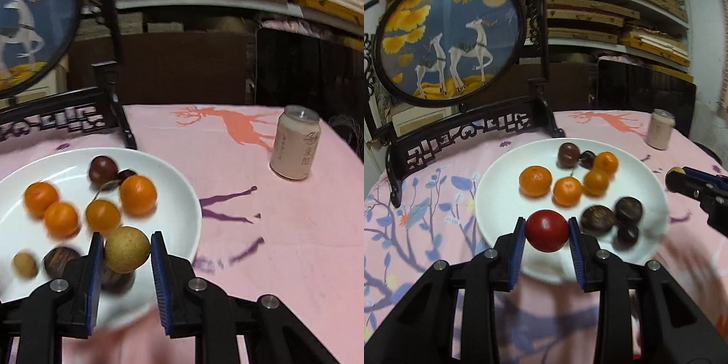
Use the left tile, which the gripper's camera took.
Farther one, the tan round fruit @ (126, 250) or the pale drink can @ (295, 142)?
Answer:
pale drink can
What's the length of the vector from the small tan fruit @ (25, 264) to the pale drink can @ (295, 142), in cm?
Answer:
33.3
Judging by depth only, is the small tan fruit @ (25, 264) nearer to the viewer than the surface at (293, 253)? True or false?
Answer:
True
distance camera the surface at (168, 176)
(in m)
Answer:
0.277
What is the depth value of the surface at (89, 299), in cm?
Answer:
7.1
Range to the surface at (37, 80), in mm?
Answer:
320
